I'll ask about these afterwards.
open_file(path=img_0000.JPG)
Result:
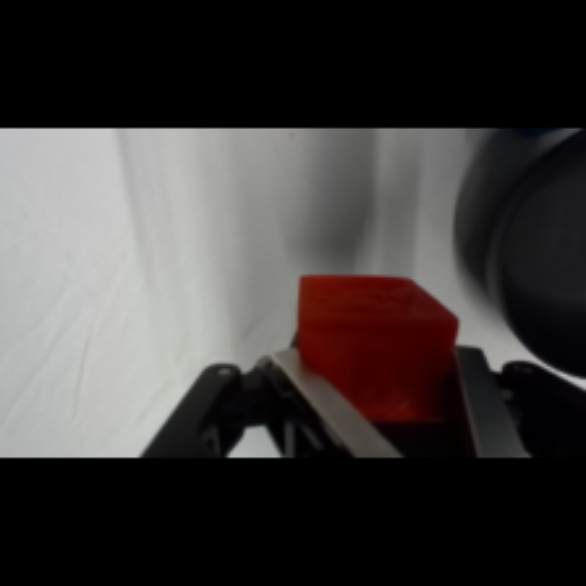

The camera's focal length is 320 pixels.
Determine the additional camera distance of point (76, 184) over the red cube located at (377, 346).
14.9 centimeters
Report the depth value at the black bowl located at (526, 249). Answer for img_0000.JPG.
24.8 centimeters
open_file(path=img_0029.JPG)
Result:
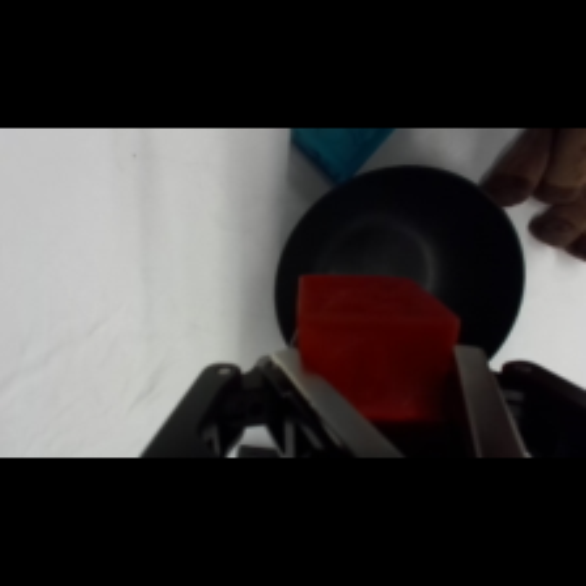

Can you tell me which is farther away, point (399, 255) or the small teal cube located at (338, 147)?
point (399, 255)
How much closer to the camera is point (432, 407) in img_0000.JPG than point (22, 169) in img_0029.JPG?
15.6 centimeters
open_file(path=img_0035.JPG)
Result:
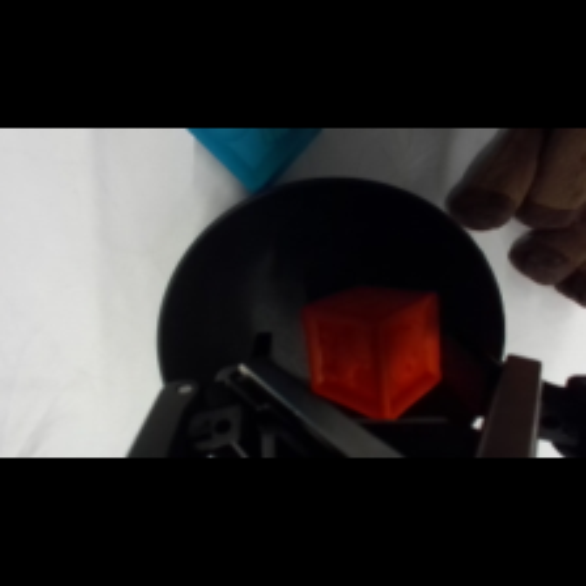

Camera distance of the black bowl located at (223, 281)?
19.0 centimeters
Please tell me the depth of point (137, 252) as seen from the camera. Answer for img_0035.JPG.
20.6 centimeters
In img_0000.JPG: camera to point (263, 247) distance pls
25.9 centimeters
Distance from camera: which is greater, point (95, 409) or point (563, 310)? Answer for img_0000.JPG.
point (95, 409)
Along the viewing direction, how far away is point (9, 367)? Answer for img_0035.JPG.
22.3 centimeters
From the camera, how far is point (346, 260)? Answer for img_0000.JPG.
25.9 centimeters
